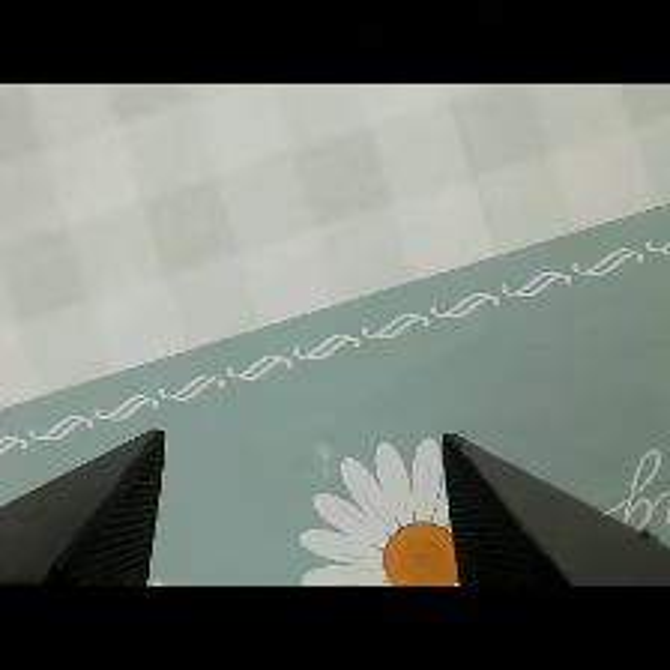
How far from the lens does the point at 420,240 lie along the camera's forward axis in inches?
13.44

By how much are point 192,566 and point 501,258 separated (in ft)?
0.69

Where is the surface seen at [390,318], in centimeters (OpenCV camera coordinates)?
(3.7, -1.3, 34.4)

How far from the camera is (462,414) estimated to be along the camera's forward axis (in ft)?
1.12

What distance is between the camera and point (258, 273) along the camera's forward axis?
13.68 inches

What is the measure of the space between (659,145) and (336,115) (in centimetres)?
15.0

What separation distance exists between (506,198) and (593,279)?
0.06 metres

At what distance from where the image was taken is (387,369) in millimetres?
344

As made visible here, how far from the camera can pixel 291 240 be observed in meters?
0.35

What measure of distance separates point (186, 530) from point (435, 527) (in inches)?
4.77

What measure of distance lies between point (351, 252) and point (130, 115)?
127 millimetres

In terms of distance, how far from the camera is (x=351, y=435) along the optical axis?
0.35 m

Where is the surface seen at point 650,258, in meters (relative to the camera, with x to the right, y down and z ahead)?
(0.157, -0.041, 0.334)

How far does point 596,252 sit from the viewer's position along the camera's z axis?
0.34 metres

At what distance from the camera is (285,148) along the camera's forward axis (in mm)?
344

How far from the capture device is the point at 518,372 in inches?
13.40

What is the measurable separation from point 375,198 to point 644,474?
0.18 m

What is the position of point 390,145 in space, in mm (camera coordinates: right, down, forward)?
(37, -96, 341)
